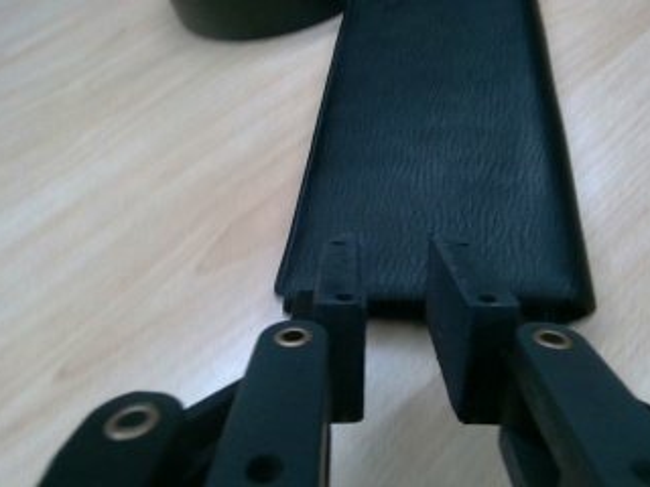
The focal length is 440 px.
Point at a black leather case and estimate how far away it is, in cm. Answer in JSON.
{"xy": [437, 159], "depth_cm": 16.3}
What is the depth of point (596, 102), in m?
0.180
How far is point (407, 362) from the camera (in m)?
0.134
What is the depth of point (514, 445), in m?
0.070
